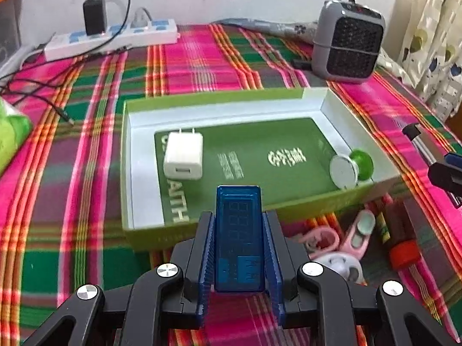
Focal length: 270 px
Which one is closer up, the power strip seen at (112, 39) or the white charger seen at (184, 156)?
the white charger
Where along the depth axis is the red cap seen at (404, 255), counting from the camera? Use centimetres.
Depth: 17.0 cm.
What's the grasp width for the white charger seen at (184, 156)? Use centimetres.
3.3 cm, roughly.
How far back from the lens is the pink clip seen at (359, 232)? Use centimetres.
Estimated at 18.8 cm.
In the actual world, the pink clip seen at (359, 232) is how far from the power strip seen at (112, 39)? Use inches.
~18.2 in
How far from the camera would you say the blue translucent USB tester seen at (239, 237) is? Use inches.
The depth is 4.3 in.
